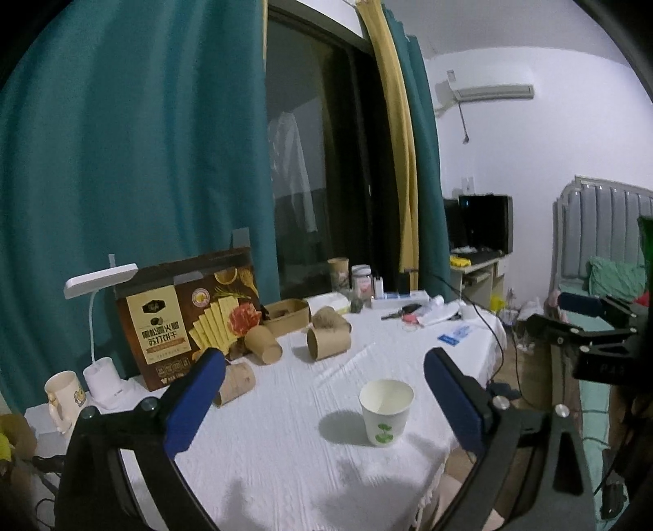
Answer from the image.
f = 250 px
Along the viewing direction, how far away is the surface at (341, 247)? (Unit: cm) 149 cm.
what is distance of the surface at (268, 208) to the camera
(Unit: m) 0.66 m.
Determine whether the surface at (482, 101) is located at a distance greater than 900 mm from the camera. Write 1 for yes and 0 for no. 1
